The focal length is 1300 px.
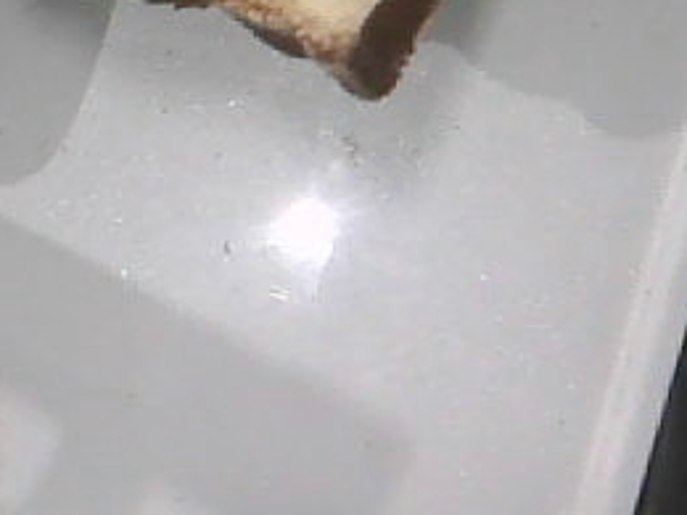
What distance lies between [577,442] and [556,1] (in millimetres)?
82

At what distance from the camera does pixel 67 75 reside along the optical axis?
30.9 centimetres

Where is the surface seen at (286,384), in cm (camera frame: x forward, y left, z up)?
(27.4, 1.2, -2.6)

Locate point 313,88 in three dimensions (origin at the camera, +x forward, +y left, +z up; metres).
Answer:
(0.273, 0.006, 0.036)

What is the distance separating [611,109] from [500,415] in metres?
0.061

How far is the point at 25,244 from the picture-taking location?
12.33 inches

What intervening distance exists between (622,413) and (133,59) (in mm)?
137

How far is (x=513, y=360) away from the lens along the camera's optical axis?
0.811ft

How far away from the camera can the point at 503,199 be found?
249 mm

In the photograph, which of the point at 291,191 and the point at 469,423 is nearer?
the point at 469,423

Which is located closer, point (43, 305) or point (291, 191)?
point (291, 191)

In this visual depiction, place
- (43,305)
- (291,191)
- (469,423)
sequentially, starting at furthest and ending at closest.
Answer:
(43,305) → (291,191) → (469,423)

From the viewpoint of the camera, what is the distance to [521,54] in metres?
0.248

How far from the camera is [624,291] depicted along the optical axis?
23.7 cm

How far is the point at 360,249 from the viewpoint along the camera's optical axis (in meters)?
0.265

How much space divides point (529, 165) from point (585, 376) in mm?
40

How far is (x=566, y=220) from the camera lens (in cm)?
24.2

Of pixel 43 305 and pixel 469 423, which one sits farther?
pixel 43 305

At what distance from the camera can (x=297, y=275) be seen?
273 millimetres

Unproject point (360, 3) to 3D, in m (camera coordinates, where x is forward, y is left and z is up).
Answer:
(0.218, -0.003, 0.043)

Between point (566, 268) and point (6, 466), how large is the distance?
5.82 inches

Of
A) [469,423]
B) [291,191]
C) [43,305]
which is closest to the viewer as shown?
[469,423]

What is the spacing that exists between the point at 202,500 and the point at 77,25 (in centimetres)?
11.4
